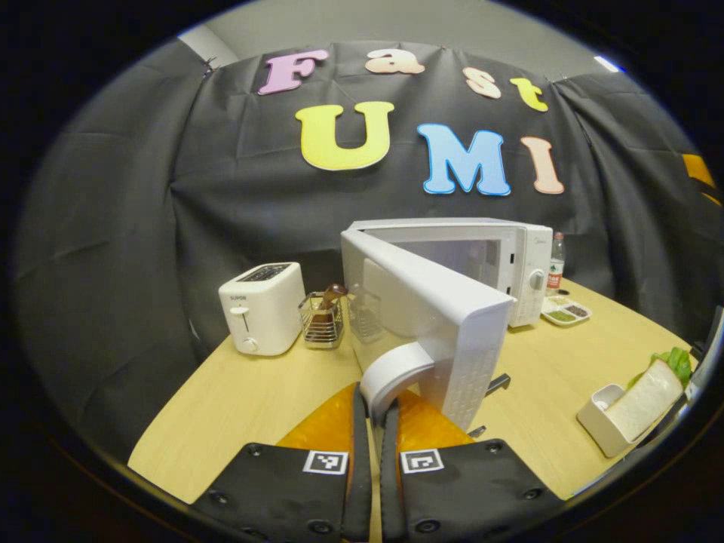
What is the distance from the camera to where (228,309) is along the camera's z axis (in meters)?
0.438

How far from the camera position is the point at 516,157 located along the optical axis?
735mm

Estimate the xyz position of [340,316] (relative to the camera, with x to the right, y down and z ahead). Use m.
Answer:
(-0.049, 0.115, 0.535)

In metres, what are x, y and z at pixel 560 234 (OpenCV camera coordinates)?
(0.637, -0.139, 0.574)

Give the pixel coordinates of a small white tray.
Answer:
[600,415]

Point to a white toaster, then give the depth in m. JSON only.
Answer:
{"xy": [261, 305], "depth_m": 0.436}

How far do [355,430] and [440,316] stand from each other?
2.73 inches

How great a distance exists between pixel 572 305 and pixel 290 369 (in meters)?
0.790

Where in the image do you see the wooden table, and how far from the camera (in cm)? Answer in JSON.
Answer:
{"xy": [241, 400], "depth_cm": 33.0}

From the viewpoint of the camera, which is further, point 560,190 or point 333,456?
point 560,190

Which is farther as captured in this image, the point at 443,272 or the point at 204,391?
the point at 204,391

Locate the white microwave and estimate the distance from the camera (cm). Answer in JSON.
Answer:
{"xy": [512, 253], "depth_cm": 43.8}

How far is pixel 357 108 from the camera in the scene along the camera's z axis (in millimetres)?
680

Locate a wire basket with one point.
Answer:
(323, 320)

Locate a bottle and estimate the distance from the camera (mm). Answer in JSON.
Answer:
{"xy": [556, 259], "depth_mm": 588}

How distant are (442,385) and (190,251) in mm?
916

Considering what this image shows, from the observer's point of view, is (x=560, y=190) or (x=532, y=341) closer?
(x=532, y=341)

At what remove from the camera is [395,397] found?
11.0cm

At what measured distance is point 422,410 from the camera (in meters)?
0.097

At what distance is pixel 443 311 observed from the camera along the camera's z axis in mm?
100

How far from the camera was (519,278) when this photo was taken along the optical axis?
1.432 feet

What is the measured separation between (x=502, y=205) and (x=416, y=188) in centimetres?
35.6

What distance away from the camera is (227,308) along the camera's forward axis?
17.22 inches
